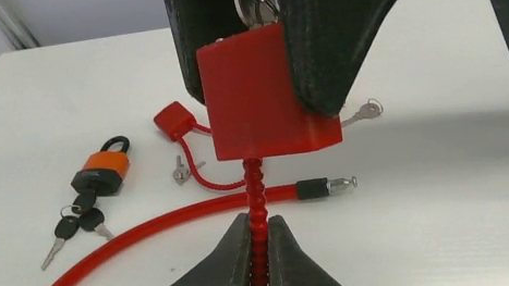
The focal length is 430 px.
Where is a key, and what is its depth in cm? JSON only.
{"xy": [67, 226], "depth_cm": 39.2}
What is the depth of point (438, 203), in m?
0.33
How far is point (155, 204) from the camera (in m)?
0.39
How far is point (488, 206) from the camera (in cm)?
31.4
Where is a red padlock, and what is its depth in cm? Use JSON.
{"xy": [258, 121], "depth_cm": 9.8}
